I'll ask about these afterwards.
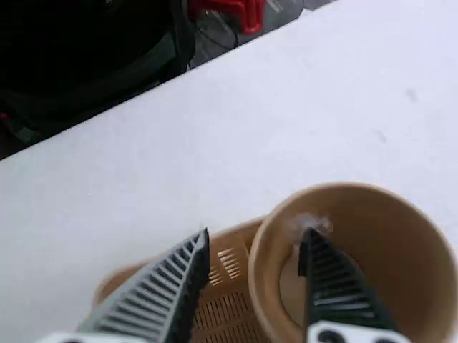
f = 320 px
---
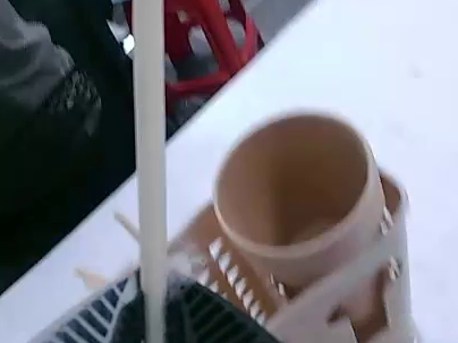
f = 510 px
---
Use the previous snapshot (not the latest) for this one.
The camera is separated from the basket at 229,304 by 10.3 inches.
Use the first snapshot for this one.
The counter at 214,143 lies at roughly 12.5 inches from the camera.
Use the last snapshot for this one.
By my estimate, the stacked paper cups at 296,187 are 11.3 inches from the camera.
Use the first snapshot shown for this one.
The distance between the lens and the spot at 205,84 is 13.3 inches.
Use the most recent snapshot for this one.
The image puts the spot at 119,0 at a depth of 52.3 inches.
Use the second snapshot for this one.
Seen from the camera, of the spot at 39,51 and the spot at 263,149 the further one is the spot at 39,51.
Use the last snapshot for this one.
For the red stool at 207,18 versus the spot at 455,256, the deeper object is the red stool at 207,18.
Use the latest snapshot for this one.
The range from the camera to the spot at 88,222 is 20.7 inches.
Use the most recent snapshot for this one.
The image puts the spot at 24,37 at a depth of 29.5 inches.
